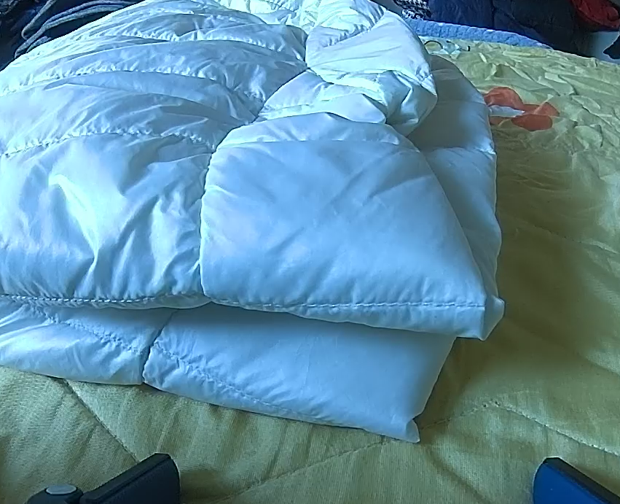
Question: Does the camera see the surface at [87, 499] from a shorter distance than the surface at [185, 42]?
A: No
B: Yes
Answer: B

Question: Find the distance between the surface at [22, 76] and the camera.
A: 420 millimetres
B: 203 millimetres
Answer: B

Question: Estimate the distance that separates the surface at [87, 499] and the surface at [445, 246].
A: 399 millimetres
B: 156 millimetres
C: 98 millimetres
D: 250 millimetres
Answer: C

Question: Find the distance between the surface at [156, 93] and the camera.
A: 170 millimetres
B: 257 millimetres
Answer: A

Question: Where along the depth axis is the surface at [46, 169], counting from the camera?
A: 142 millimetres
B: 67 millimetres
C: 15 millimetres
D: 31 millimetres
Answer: A

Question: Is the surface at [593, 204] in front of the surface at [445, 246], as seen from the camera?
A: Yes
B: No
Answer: B

